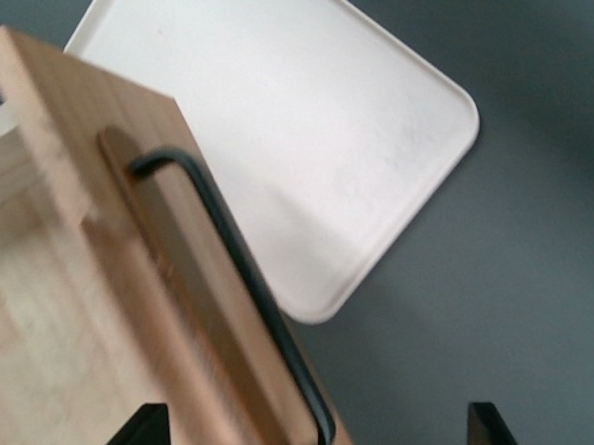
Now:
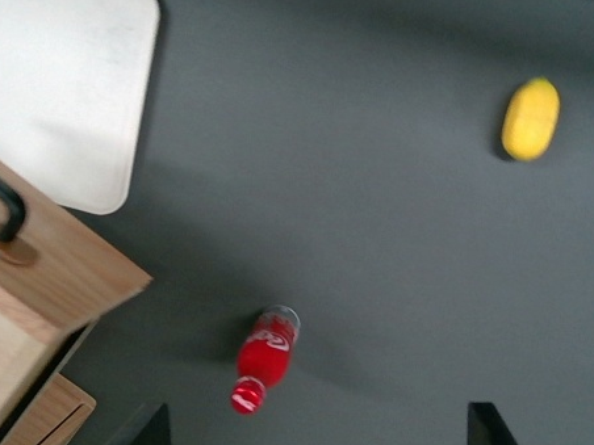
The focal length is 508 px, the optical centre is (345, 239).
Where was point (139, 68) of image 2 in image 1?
[418, 184]
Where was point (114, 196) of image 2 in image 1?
[319, 303]
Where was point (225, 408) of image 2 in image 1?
out of view
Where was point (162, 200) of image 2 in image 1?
[369, 330]
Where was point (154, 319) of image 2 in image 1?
out of view
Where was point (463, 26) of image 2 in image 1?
out of view
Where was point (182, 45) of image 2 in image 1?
[479, 180]
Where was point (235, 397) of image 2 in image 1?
out of view
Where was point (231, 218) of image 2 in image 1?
[437, 386]
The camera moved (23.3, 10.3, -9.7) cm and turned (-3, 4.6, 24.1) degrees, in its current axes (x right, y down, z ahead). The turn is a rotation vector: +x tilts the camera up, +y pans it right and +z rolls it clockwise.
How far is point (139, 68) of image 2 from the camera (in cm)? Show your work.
Same point in image 1: (418, 184)
Lens distortion: small
With the camera's turn undone = (418, 184) rotated by (3, -4.6, -24.1) degrees = (344, 141)
Shift in x = 344 - 139 = 205 px
Pixels from centre = 344 - 345 = -1 px
Depth = (focal length * move right - pixels from centre * move ahead) / shift = (508 * 23.3 - (-1) * (-9.7)) / 205 = (11836.4 - 9.7) / 205 = 11826.7 / 205 = 57.7 cm
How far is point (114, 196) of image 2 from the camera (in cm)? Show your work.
Same point in image 1: (319, 303)
Lens distortion: small
With the camera's turn undone = (319, 303) rotated by (3, -4.6, -24.1) degrees = (302, 291)
Shift in x = 302 - 114 = 188 px
Pixels from centre = 302 - 345 = -43 px
Depth = (focal length * move right - pixels from centre * move ahead) / shift = (508 * 23.3 - (-43) * (-9.7)) / 188 = (11836.4 - 417.1) / 188 = 11419.3 / 188 = 60.7 cm
